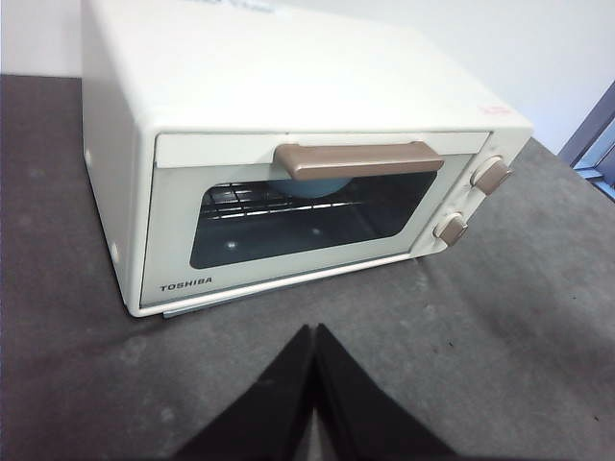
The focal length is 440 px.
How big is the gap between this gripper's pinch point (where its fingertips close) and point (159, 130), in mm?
160

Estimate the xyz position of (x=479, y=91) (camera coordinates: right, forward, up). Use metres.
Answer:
(0.164, 0.435, 0.139)

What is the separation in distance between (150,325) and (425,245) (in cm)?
30.2

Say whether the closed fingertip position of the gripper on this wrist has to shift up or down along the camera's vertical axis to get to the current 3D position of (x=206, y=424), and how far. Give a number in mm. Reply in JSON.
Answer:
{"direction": "down", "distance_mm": 116}

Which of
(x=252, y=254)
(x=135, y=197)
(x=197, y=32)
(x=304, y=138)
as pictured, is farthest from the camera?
(x=252, y=254)

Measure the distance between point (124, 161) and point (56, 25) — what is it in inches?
16.16

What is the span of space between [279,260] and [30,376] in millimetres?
203

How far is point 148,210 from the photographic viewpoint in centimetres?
27.1

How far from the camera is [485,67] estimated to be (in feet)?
3.13

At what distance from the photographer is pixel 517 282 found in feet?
1.93

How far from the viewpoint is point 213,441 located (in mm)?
71

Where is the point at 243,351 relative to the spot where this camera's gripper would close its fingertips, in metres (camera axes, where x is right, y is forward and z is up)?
(-0.064, 0.260, -0.077)

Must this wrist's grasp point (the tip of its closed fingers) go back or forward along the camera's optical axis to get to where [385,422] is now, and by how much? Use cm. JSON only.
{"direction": "back", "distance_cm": 5.1}

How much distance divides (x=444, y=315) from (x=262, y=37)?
34.7cm

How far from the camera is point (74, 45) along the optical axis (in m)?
0.58

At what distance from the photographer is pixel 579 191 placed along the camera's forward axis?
87.7 centimetres

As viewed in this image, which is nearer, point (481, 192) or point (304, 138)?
point (304, 138)

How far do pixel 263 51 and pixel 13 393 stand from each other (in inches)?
12.06

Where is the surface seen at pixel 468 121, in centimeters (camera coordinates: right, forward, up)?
(12.9, 36.8, 9.2)

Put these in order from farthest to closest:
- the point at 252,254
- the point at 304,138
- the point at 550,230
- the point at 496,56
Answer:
1. the point at 496,56
2. the point at 550,230
3. the point at 252,254
4. the point at 304,138

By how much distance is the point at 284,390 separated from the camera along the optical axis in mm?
85

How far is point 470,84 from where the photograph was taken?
17.49 inches

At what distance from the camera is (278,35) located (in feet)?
1.22

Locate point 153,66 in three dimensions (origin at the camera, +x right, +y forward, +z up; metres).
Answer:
(-0.099, 0.268, 0.101)

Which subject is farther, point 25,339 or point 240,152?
point 25,339

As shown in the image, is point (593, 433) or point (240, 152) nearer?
point (240, 152)

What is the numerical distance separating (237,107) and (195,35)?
9.5 centimetres
